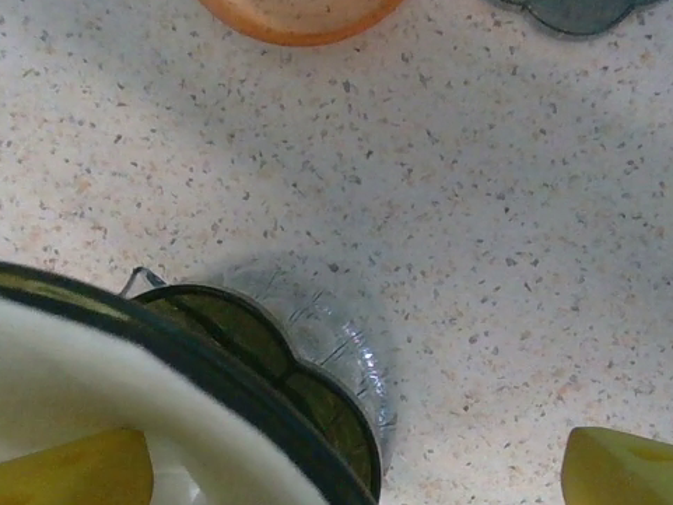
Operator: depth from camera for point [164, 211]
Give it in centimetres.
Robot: Depth: 22.6 centimetres.
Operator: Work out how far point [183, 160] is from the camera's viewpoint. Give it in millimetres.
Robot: It's roughly 226 millimetres from the lens.
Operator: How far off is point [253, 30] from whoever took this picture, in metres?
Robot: Maybe 0.222 metres.
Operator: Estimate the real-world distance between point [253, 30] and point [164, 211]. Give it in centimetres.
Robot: It comes to 8.2 centimetres.
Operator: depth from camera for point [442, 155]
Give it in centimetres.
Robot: Around 22.2 centimetres.
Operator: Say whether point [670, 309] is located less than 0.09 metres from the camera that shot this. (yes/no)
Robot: No
